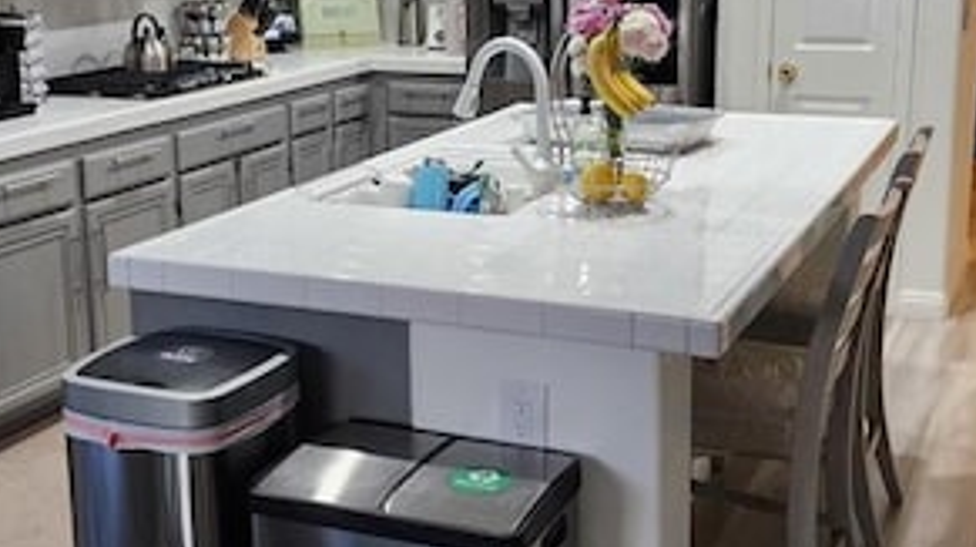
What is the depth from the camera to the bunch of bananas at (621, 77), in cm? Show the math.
Edges: (593, 38), (636, 116)
Actual span across the line of sight: about 17.0 cm
Apparent span = sqrt((636 - 593)^2 + (116 - 38)^2) = 89 px
Focal length: about 1390 px
Distance = focal length * actual span / apparent span = 1390 * 17.0 / 89 = 265.5 cm
